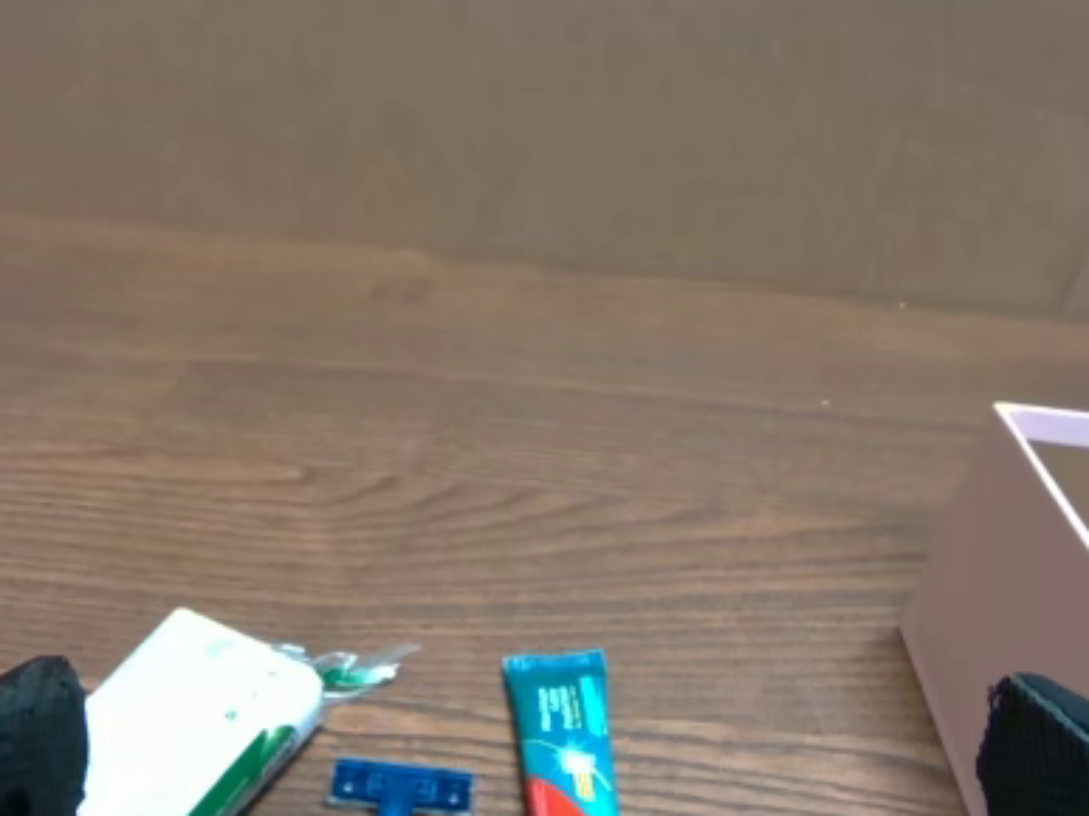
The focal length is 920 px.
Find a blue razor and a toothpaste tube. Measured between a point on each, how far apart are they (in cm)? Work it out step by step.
Blue razor: pixel (399, 789), depth: about 26.0 cm
Toothpaste tube: pixel (554, 684), depth: about 29.9 cm
Gap across the image: about 4.8 cm
Depth gap = 29.9 - 26.0 = 3.9 cm
Distance = sqrt(gap across the image^2 + depth gap^2) = sqrt(4.8^2 + 3.9^2) = 6.2 cm
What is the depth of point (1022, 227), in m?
0.60
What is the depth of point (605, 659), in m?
0.32
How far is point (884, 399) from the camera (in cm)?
50.8
